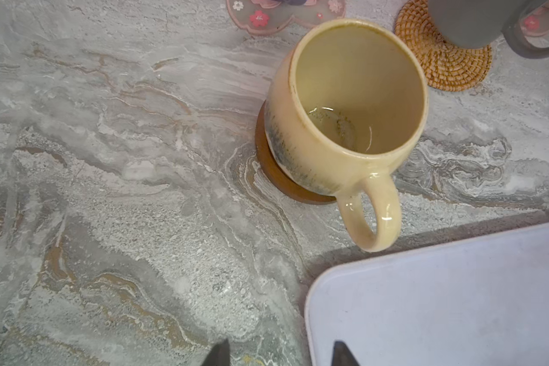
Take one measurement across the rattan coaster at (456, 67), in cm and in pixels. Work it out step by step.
Real span: about 10.5 cm
Edge pixels: (398, 15), (479, 81)
Span in the image = sqrt((479 - 398)^2 + (81 - 15)^2) = 104 px
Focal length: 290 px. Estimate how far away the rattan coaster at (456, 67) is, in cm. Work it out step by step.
Distance = focal length * real span / span in the image = 290 * 10.5 / 104 = 29.3 cm
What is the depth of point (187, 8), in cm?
26.9
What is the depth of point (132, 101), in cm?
24.3
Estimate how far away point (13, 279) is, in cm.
20.5
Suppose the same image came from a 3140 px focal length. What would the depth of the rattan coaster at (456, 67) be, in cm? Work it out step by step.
Distance = focal length * real span / span in the image = 3140 * 10.5 / 104 = 317.0 cm
